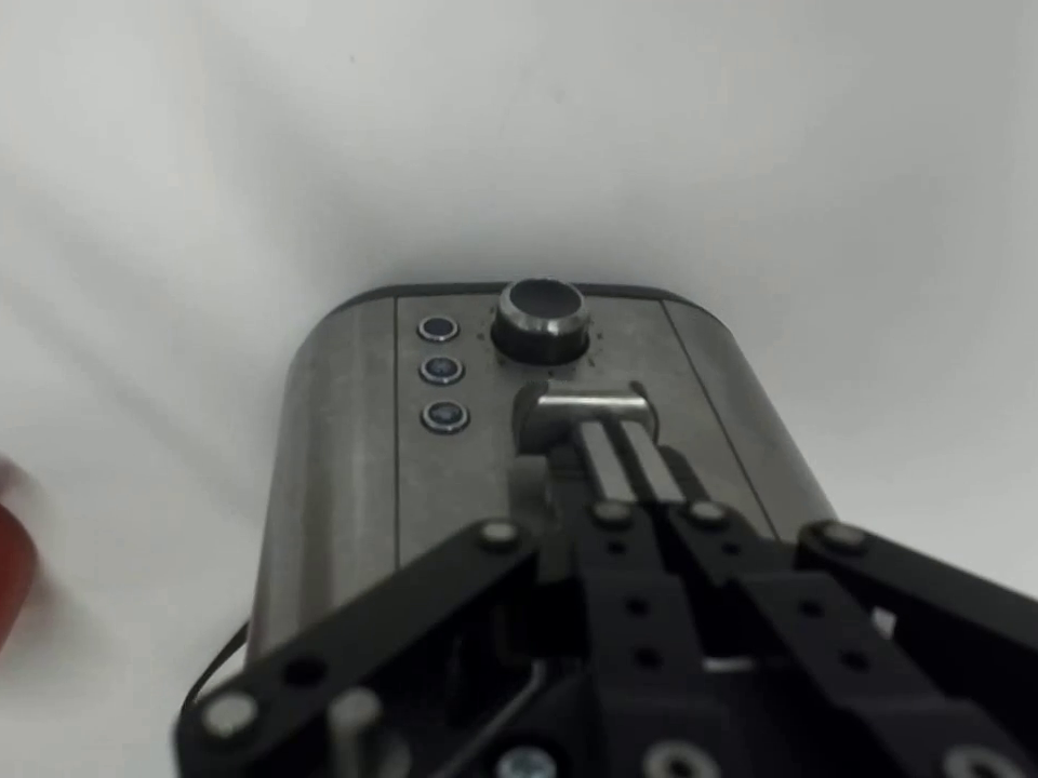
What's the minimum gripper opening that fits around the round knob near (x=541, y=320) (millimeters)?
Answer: 25 millimeters
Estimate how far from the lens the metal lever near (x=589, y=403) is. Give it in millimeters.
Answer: 174 millimeters
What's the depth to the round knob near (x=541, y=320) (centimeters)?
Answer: 19.9 centimeters
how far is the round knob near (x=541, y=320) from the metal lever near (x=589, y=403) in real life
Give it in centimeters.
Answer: 3.4 centimeters
